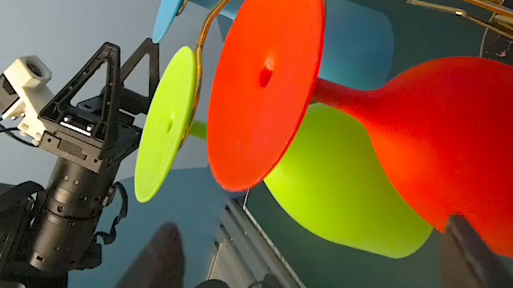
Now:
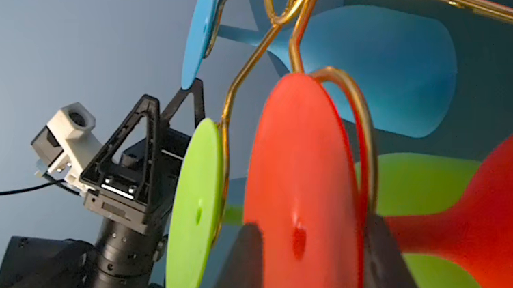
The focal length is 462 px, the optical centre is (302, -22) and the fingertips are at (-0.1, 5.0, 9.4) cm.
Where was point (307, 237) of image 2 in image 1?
[272, 73]
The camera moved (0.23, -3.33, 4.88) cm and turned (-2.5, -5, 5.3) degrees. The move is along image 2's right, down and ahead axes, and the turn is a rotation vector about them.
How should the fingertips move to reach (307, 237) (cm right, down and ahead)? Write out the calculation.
In image 1: (272, 73)
Lens distortion: small
With the camera's turn undone = (272, 73) rotated by (2.5, 5, -5.3) degrees = (320, 53)
Disparity in y = 53 - 237 = -184 px
Pixels from centre = 53 - (-22) = 75 px
Depth = (focal length · move down - pixels from centre · move ahead) / disparity = (462 · (-3.33) - 75 · 4.88) / (-184) = (-1538.46 - 366) / (-184) = -1904.46 / (-184) = 10.4 cm
Right of the camera ≈ 0.1 cm
Down from the camera ≈ 5.5 cm
Offset = (right, down, depth) - fingertips = (0.1, 5.5, 10.4) - (-0.1, 5.0, 9.4) = (0.2, 0.5, 1.0) cm
If I closed now, would that point be between the fingertips? maybe
